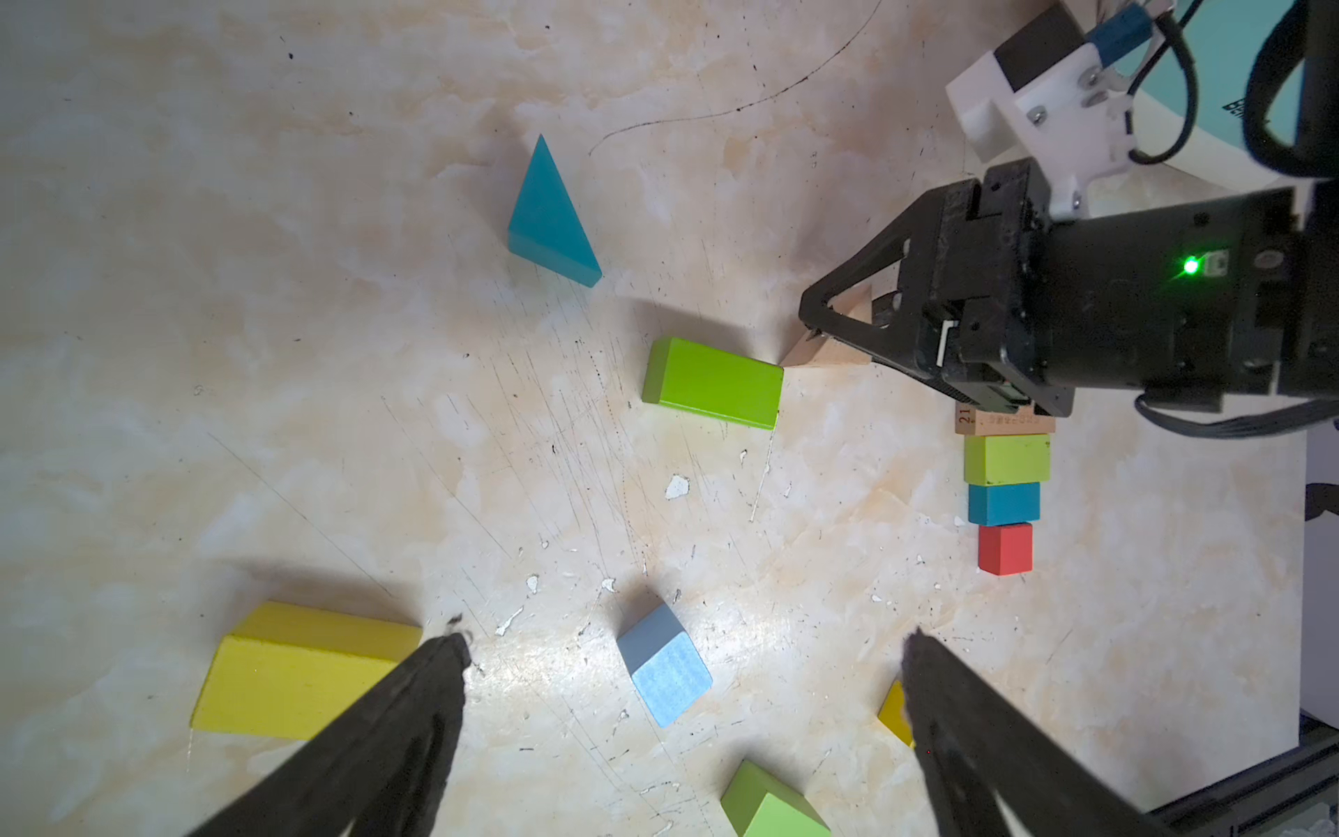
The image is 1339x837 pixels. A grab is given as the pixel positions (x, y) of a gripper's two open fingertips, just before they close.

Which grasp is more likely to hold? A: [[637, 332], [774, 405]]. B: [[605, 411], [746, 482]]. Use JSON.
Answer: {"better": "A", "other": "slips"}

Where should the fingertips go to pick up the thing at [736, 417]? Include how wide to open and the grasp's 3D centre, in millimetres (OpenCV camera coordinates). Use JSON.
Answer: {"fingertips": [[694, 440], [713, 334]], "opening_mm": 51, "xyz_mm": [16, -7, 235]}

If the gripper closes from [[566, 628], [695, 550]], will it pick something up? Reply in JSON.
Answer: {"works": false, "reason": "misses"}

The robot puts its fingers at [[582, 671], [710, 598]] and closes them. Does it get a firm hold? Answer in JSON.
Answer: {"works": true}

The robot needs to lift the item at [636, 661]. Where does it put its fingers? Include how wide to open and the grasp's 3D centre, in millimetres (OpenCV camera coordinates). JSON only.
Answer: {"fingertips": [[612, 691], [700, 617]], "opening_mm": 52, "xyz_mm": [-7, 116, 229]}

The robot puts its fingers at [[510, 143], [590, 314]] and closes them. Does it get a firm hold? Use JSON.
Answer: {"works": true}

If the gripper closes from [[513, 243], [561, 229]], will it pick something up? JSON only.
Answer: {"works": false, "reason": "too_narrow"}

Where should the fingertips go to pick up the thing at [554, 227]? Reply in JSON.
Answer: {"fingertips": [[483, 258], [588, 216]]}

